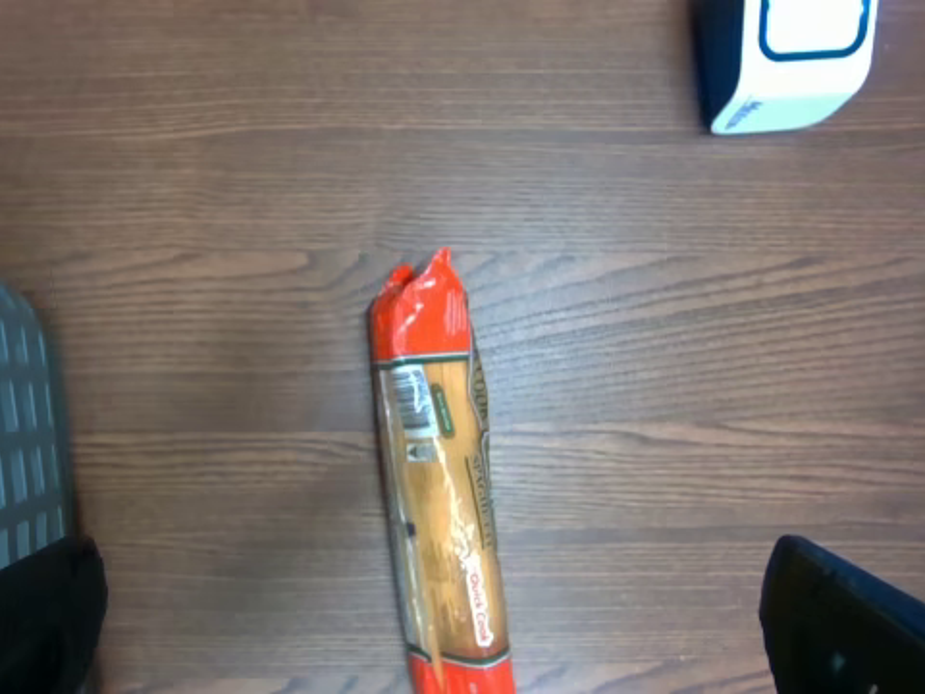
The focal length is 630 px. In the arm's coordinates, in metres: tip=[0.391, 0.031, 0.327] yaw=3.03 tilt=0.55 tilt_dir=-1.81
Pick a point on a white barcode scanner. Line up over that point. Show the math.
White barcode scanner: at (787, 49)
Where the gripper would land: (385, 446)
Offset right in the picture ≈ 0.250 m
Offset up in the picture ≈ 0.253 m
Picture right, in the arm's axes = (cos(yaw), sin(yaw)) = (cos(3.03), sin(3.03)) = (-0.994, 0.111)
Picture up, in the arm's axes = (-sin(yaw), cos(yaw)) = (-0.111, -0.994)
Move = offset right × picture right + offset up × picture up = 0.250 × (-0.994, 0.111) + 0.253 × (-0.111, -0.994) = (-0.277, -0.224) m
New position = tip + move = (0.391, 0.031) + (-0.277, -0.224) = (0.114, -0.193) m
Distance to move = √((-0.277)² + (-0.224)²) = 0.356 m
Lined up already (within 0.02 m)? 0.356 ≥ 0.02, so no
